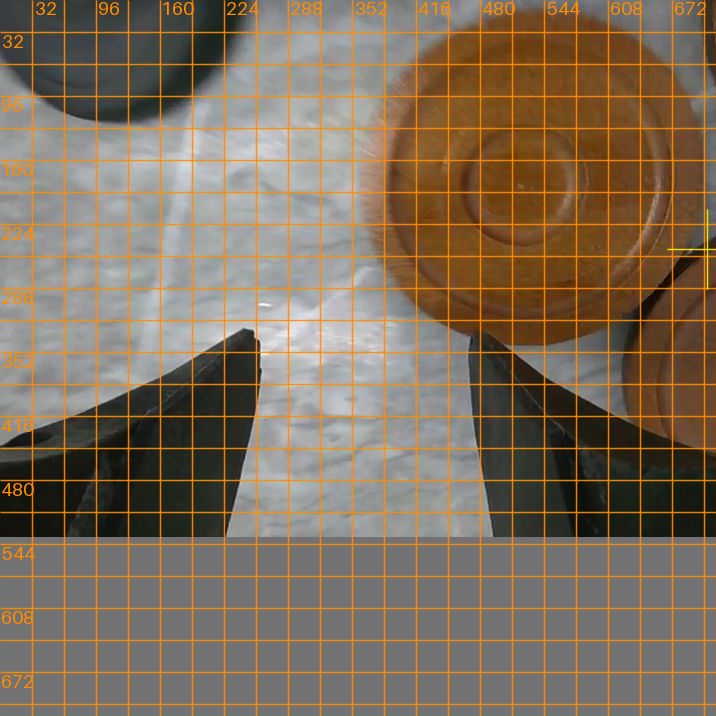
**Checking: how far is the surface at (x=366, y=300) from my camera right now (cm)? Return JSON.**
{"estimate_cm": 21.1}

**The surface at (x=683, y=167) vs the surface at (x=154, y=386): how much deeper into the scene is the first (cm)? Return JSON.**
{"estimate_cm": 5.9}

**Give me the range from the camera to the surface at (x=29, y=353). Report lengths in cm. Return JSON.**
{"estimate_cm": 26.2}

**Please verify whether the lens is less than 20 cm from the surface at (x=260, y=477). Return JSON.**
{"estimate": false}

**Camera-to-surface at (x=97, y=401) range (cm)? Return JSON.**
{"estimate_cm": 25.6}

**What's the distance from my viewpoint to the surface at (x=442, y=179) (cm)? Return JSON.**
{"estimate_cm": 18.6}

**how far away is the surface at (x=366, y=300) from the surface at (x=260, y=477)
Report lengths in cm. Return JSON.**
{"estimate_cm": 9.6}

